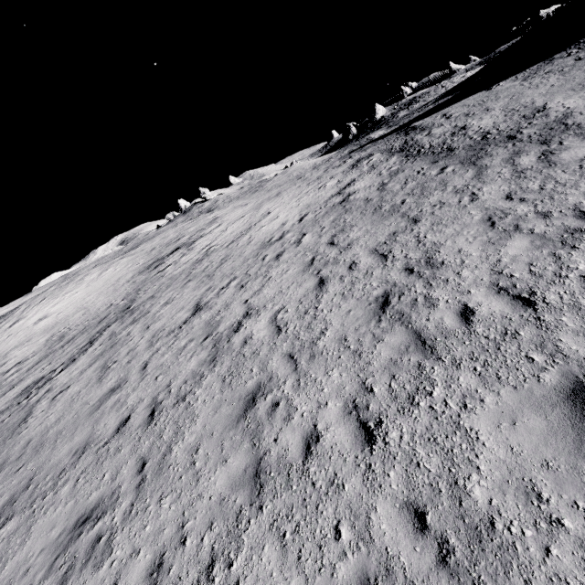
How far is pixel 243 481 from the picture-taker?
17.4 feet

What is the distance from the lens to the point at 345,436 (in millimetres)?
5184

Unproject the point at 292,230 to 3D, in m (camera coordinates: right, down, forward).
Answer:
(-0.02, -3.20, 15.16)

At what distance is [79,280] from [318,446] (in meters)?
26.1

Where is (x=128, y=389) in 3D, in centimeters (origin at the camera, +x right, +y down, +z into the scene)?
(-529, 314, 942)

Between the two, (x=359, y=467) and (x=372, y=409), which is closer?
(x=359, y=467)

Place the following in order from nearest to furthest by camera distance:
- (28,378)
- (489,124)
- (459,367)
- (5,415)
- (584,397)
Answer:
(584,397), (459,367), (5,415), (28,378), (489,124)

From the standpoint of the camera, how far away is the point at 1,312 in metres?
34.4

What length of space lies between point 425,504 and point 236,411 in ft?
13.7

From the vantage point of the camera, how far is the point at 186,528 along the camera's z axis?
5059mm

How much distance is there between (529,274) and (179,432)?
8.69 metres

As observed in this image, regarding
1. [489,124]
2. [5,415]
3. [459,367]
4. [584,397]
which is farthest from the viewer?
[489,124]

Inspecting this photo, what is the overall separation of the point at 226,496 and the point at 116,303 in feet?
51.5

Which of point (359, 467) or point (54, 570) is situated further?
point (54, 570)

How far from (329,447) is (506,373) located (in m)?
3.25

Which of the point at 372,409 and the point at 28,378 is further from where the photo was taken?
the point at 28,378

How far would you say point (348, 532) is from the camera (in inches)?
160

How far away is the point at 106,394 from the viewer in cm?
976

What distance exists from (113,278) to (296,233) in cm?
1578

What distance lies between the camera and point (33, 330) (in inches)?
737

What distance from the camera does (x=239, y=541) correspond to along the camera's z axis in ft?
14.9

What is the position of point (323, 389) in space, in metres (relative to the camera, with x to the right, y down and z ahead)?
(0.65, 2.07, 6.21)

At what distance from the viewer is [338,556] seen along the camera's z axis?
154 inches
